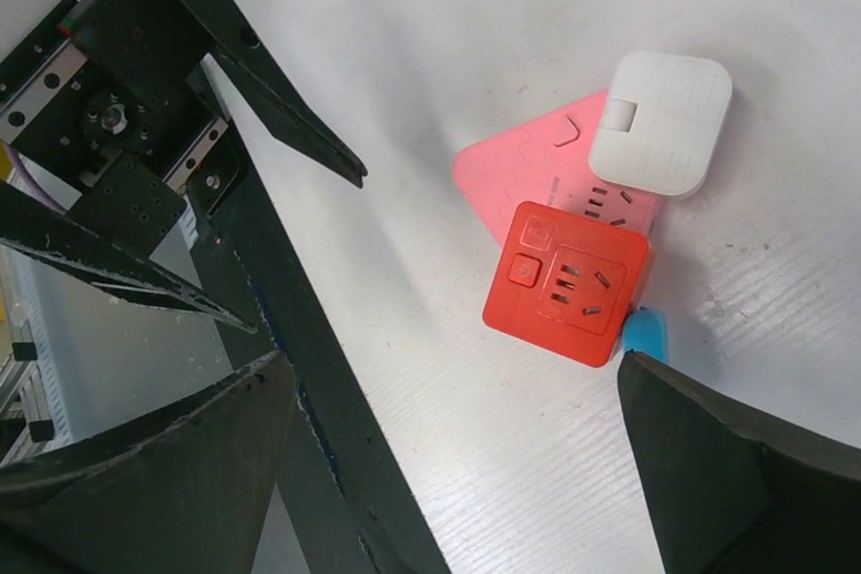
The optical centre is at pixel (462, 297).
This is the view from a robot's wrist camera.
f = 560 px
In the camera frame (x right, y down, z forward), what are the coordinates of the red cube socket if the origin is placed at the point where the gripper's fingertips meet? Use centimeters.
4.8, -3.1, 8.6

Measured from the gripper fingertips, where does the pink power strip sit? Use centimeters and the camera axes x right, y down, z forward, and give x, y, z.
3.5, -8.9, 15.4

